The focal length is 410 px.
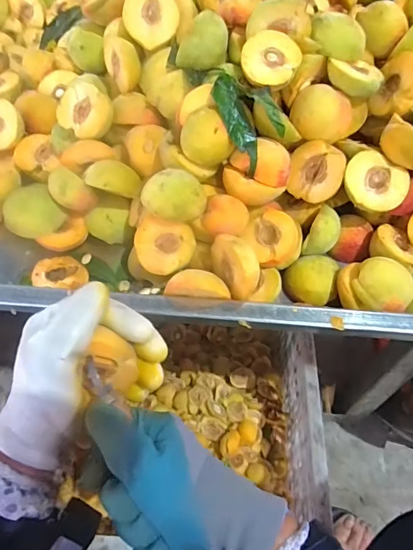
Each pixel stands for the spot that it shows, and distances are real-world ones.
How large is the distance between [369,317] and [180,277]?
18.7 centimetres

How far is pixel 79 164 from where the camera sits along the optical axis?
0.471 metres

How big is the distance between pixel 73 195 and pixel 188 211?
0.141 m

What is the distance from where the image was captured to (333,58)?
44.3 centimetres

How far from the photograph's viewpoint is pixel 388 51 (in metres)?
0.488

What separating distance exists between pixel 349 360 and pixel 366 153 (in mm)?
407

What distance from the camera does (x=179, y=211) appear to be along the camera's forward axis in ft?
1.305

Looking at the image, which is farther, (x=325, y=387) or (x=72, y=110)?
(x=325, y=387)

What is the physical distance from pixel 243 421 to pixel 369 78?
48.2 centimetres

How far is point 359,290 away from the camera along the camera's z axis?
410 mm

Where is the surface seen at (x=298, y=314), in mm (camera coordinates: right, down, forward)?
(88, 37, 390)

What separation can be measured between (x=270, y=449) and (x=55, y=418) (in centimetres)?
42.5

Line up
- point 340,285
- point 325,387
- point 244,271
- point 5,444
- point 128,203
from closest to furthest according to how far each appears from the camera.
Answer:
1. point 5,444
2. point 244,271
3. point 340,285
4. point 128,203
5. point 325,387

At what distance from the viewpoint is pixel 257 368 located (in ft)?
2.452

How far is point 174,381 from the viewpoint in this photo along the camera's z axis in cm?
71.1

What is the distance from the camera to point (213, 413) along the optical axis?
62.7cm

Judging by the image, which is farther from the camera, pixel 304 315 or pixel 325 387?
pixel 325 387

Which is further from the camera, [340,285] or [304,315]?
[340,285]

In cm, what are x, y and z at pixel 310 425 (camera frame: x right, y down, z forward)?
(12.9, 18.6, 50.7)

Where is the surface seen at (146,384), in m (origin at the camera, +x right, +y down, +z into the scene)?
(-0.048, 0.087, 0.326)

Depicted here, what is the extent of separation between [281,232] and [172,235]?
11.3cm

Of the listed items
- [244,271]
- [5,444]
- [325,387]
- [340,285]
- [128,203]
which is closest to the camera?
[5,444]

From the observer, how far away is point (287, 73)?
42.8cm
